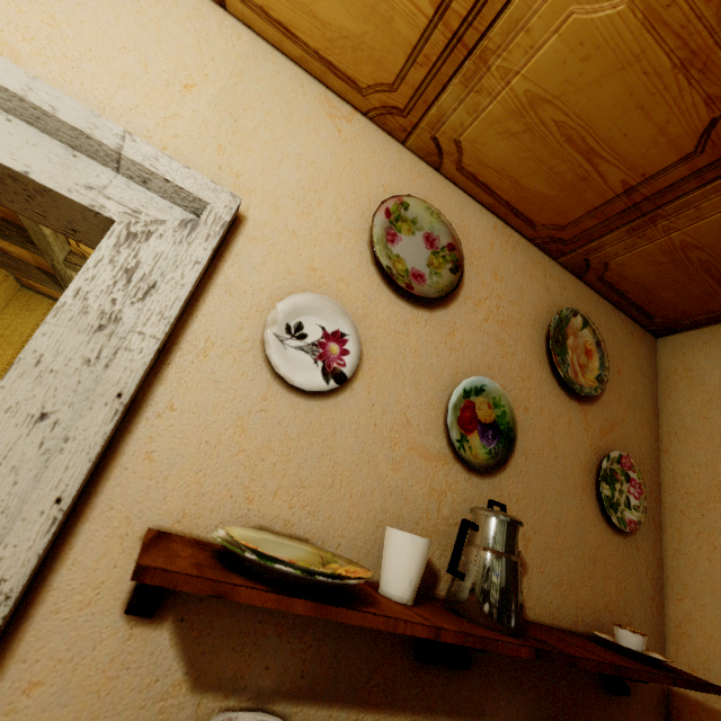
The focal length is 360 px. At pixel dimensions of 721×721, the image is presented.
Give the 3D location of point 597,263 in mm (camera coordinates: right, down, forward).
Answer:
(1018, -418, 1547)

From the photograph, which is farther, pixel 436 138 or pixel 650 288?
pixel 650 288

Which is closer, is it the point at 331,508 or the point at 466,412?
the point at 331,508

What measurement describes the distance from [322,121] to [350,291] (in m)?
0.59

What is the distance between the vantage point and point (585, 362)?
4.95 feet

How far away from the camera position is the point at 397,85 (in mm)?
1146

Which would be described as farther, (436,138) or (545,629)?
(436,138)

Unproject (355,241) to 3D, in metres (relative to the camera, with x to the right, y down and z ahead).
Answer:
(-0.02, -0.37, 1.12)

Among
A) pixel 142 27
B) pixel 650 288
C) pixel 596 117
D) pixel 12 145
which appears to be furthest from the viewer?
pixel 650 288

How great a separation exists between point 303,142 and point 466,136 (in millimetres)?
557

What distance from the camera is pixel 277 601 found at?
550mm

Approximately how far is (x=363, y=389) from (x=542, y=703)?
106cm

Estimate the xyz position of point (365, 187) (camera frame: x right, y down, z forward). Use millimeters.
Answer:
(17, -572, 1193)

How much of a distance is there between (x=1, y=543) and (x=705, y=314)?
2.46 m

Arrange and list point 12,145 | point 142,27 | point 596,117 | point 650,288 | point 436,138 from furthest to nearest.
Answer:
point 650,288
point 436,138
point 596,117
point 142,27
point 12,145

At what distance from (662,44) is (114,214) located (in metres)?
1.39

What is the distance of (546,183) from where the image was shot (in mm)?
1294

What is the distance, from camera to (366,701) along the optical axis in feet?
2.76

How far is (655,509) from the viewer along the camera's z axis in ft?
5.00

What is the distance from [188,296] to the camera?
83 cm

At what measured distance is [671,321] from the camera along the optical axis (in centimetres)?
173

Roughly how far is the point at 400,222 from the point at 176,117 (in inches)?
27.3

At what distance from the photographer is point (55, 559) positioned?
2.15 ft
